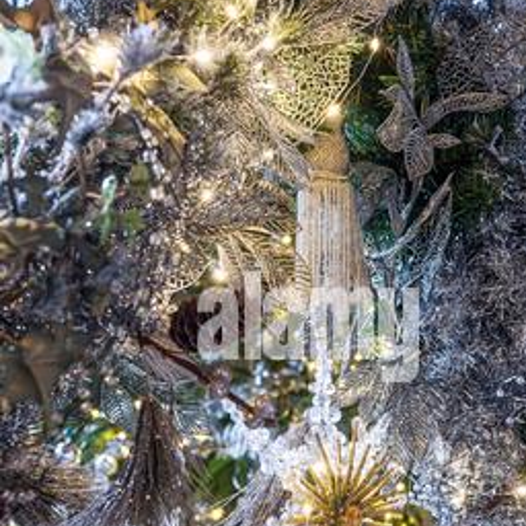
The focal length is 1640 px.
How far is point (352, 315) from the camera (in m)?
1.198
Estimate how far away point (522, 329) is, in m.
1.235
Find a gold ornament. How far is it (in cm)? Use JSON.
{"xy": [346, 518], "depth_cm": 118.0}
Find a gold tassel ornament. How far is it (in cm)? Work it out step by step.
Position in the image: (331, 218)
Opposite edges: (325, 134), (335, 286)
Size in the image = √((335 - 325)² + (286 - 134)²) = 152 px
Physical size ≈ 11.0 cm
Depth = focal length × physical size / size in the image = 1640 × 11.0 / 152 = 118.7 cm
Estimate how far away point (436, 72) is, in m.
1.231
